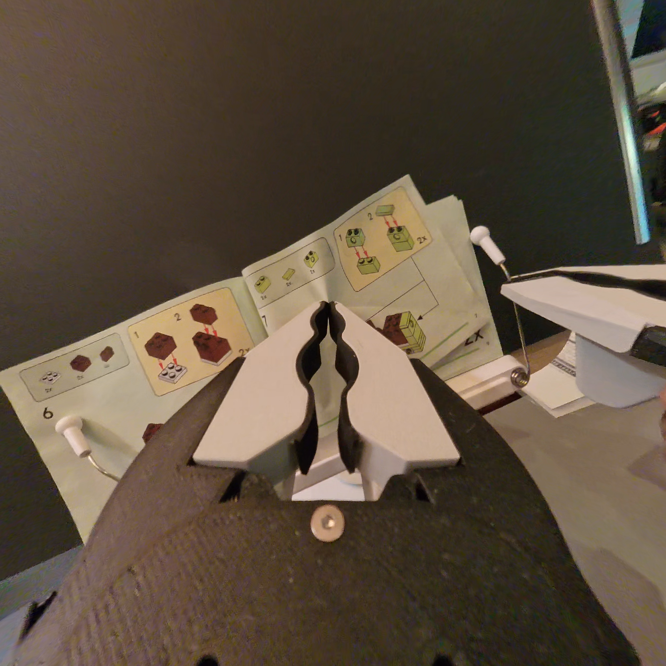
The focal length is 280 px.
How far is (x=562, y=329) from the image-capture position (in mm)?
189

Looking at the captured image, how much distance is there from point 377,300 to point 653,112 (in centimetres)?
261.5

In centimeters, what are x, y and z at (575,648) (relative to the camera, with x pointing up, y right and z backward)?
(-4.3, 3.3, -3.8)

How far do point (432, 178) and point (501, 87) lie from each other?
6.7 cm

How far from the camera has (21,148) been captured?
0.132 metres

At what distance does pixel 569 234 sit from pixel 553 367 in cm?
22.1

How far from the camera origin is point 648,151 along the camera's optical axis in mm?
1464

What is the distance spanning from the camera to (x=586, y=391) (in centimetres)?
14.0

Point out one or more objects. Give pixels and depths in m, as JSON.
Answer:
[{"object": "dark backdrop", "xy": [288, 108], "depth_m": 0.149}, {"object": "instruction booklet", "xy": [324, 259], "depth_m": 0.159}]

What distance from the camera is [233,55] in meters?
0.142

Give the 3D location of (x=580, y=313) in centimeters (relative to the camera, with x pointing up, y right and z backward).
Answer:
(0.8, 10.7, -12.1)

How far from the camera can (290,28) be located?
0.145 meters

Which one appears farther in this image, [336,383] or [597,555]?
[597,555]

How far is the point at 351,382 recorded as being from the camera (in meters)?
0.102

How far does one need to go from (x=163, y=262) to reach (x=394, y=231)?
0.420ft

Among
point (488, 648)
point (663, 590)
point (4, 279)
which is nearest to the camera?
point (488, 648)

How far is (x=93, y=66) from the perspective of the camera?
133 mm

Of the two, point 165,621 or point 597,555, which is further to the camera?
point 597,555
